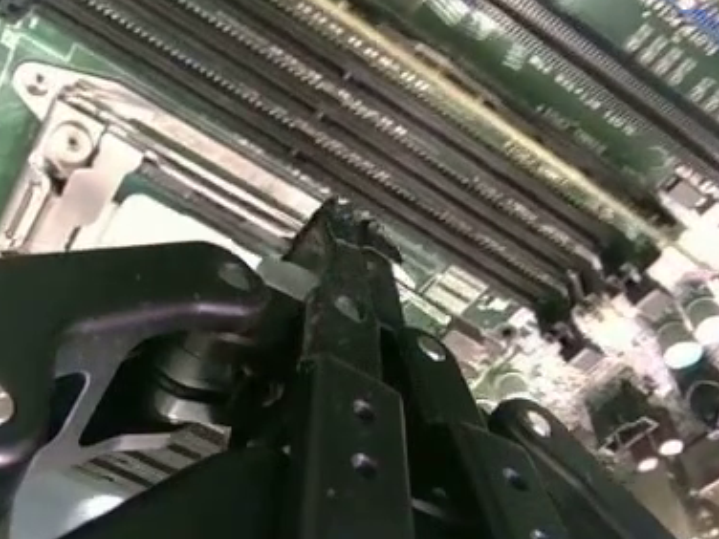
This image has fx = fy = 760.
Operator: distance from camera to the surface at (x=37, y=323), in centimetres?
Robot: ~7.9 centimetres
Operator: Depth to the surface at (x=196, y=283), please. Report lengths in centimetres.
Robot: ~10.2 centimetres
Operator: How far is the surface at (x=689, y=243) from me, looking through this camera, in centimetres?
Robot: ~17.8 centimetres
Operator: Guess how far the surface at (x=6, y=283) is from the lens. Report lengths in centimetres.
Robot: ~8.2 centimetres
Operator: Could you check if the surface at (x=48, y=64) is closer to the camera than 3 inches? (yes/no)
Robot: no
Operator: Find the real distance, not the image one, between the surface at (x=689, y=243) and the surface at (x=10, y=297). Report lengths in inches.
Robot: ~5.9 inches
